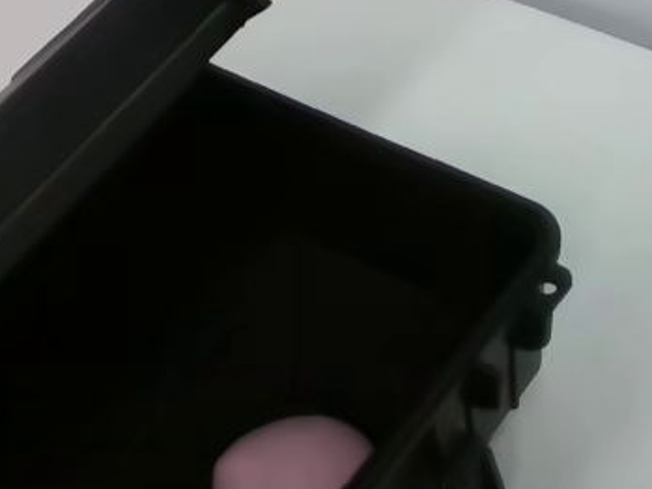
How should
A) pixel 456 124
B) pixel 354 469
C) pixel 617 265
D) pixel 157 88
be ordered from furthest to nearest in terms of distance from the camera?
pixel 456 124
pixel 617 265
pixel 354 469
pixel 157 88

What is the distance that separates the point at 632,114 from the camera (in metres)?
0.542

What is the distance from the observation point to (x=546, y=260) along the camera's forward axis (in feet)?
1.305

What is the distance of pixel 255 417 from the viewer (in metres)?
0.493

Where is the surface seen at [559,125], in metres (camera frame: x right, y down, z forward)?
(0.110, -0.056, 0.549)

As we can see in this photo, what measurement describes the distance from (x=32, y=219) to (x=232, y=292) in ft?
0.814

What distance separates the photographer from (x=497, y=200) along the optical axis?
42.3 centimetres

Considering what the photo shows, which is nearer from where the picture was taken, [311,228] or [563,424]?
[563,424]

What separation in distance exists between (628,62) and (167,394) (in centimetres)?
27.1

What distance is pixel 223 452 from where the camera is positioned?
0.485 m

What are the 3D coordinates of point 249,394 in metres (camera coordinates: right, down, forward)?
(-0.033, 0.065, 0.501)

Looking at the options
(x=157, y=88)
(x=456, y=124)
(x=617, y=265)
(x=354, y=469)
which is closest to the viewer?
(x=157, y=88)

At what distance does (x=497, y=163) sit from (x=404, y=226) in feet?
0.261

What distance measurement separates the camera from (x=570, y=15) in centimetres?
62.3

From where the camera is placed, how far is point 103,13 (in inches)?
12.40

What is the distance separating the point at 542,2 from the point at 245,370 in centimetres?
27.1

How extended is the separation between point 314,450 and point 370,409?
66mm

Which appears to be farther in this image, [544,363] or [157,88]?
[544,363]

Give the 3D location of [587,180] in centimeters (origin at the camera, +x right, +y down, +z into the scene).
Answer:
(11.7, -2.9, 52.4)

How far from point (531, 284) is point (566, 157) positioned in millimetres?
159

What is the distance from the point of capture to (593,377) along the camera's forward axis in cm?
46.3

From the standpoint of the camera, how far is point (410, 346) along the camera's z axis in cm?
50.0
